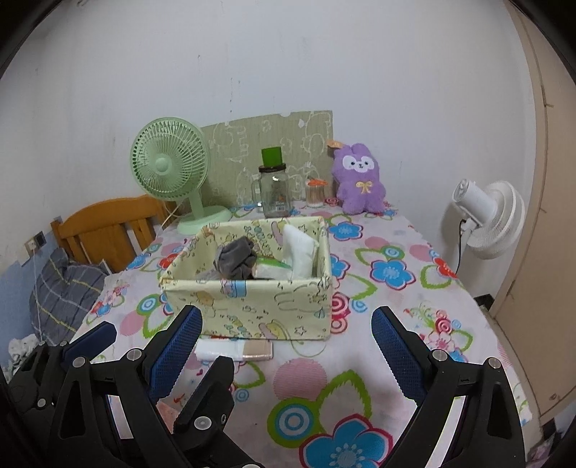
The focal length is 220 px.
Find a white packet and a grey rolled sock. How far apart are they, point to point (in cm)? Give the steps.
White packet: pixel (234, 349), depth ≈ 23.7 cm
Grey rolled sock: pixel (234, 257), depth ≈ 26.4 cm
Difference in the image plane ≈ 10.8 cm
Depth difference = 26.4 − 23.7 = 2.7 cm
Total distance = √(difference in the image plane² + depth difference²) = √(10.8² + 2.7²) = 11.1 cm
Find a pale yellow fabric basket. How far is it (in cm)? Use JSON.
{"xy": [252, 306], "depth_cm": 22.6}
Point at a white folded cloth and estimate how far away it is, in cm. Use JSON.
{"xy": [299, 248], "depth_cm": 28.7}
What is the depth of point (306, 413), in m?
0.173
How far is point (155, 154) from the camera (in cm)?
41.7
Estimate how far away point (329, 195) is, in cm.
69.2
